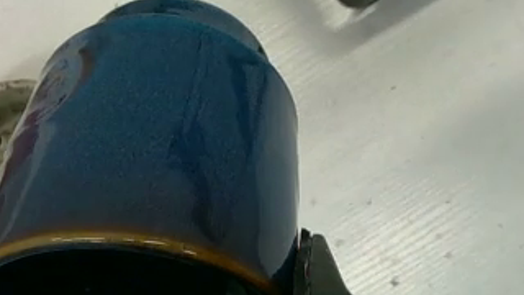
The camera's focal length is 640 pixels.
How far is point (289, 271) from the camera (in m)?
0.127
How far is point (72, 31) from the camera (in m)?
0.311
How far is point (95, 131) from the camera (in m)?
0.116
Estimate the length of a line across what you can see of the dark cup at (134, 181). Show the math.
True span ≈ 5.9 cm
Edges: (1, 170), (297, 195)
Span in the image = √((297 - 1)² + (195 - 170)²) = 297 px
